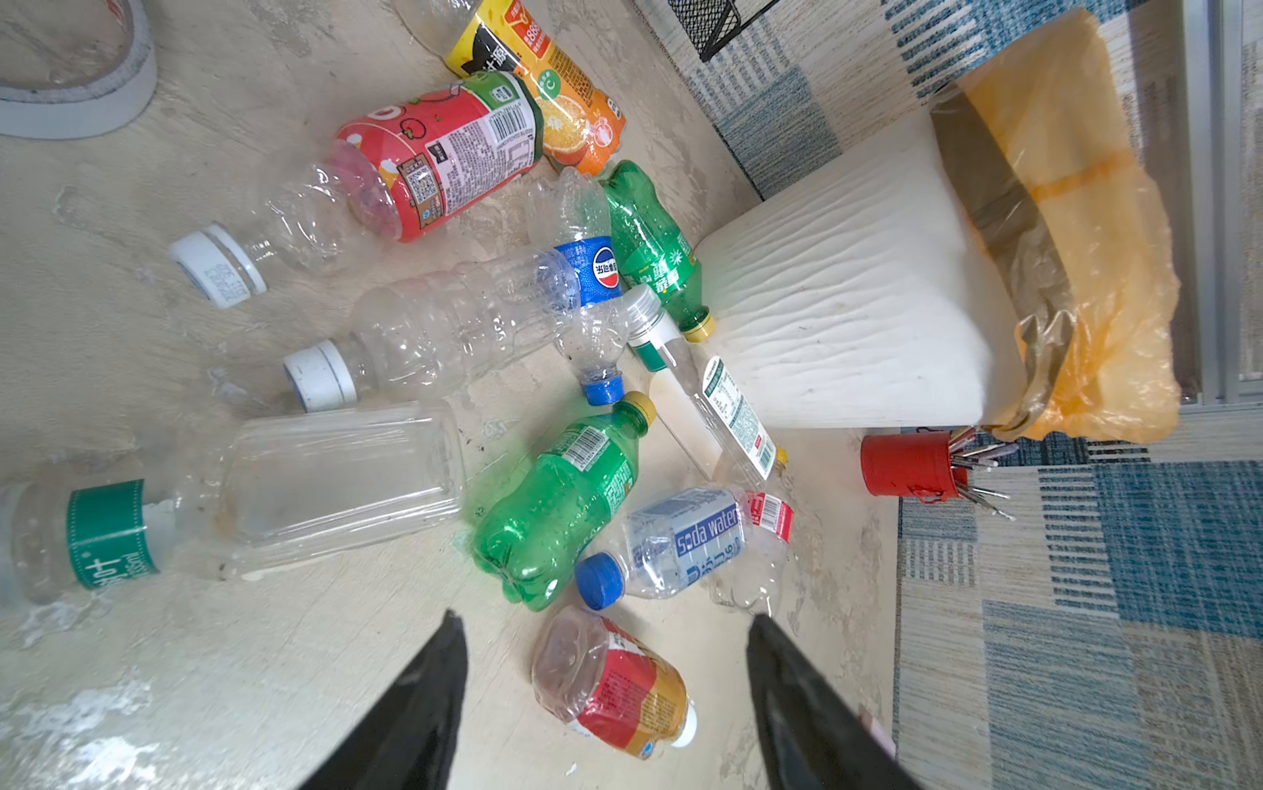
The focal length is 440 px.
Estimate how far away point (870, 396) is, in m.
0.355
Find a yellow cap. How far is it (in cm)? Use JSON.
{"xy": [633, 399], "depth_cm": 33.7}
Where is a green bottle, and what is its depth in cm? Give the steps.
Position in the image: (541, 525)
Endpoints: (533, 467), (610, 519)
Size in the image = √((610 - 533)² + (519 - 467)²) = 93 px
True size ≈ 5.8 cm
Depth = focal length × true size / size in the image = 440 × 5.8 / 93 = 27.4 cm
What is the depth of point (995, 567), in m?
0.697
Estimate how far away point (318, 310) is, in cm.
24.5
